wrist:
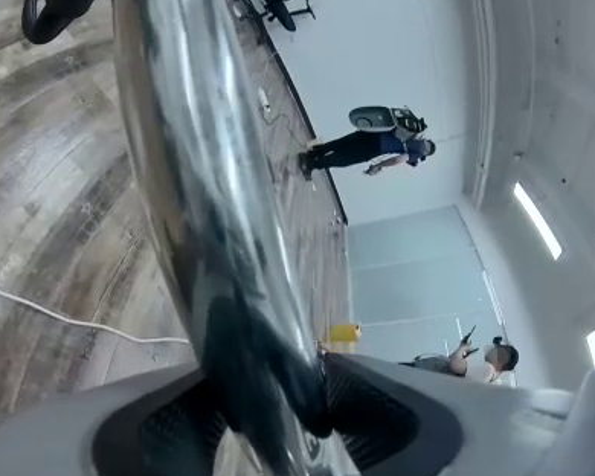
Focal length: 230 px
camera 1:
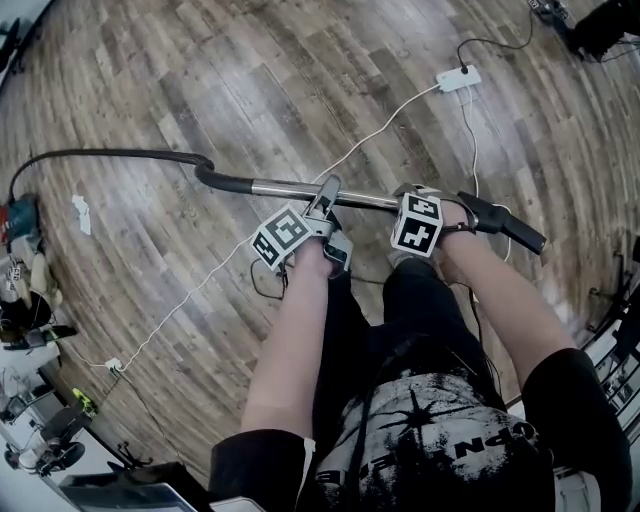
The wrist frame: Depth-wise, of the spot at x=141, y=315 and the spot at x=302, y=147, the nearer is the spot at x=141, y=315.
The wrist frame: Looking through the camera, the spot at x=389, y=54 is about 263 centimeters away.
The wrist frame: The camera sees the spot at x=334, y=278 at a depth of 313 centimeters.
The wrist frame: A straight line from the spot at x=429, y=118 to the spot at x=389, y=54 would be 120 centimeters long.
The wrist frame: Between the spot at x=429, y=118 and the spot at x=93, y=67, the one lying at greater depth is the spot at x=429, y=118.
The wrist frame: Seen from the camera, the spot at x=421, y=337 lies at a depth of 317 centimeters.
